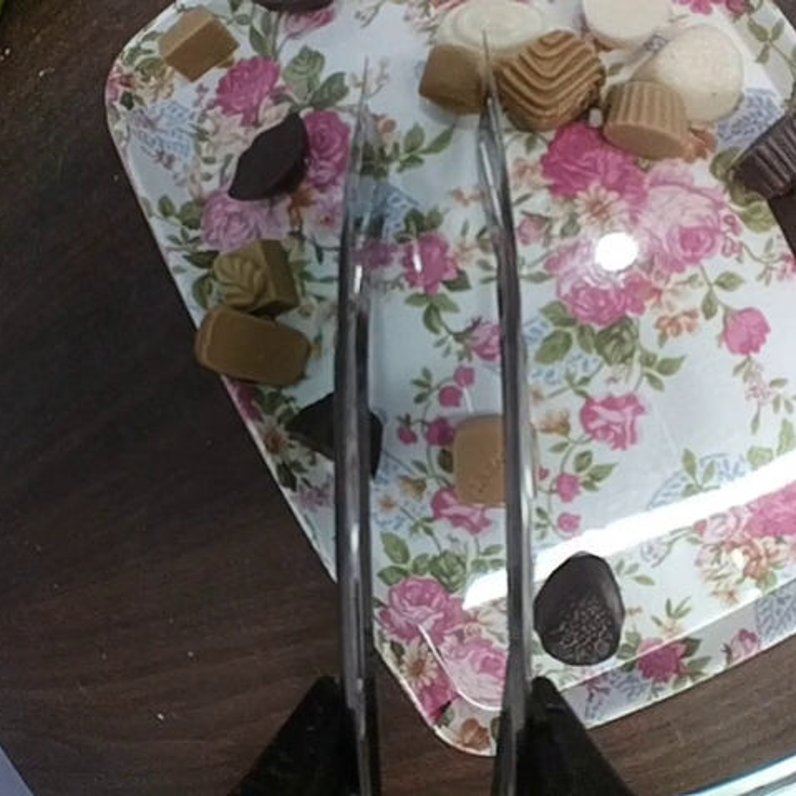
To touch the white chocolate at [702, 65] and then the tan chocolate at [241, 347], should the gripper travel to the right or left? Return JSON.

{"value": "left"}

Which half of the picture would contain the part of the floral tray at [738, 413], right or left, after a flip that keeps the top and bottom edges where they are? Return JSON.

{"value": "left"}

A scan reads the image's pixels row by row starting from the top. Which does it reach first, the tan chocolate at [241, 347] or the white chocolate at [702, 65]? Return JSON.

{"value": "the white chocolate"}

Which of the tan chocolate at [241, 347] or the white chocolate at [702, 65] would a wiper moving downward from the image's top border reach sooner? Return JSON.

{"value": "the white chocolate"}

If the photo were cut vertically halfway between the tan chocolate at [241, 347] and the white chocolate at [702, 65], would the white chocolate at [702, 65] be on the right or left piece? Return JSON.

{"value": "right"}

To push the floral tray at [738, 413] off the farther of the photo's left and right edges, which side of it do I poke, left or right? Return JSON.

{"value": "right"}

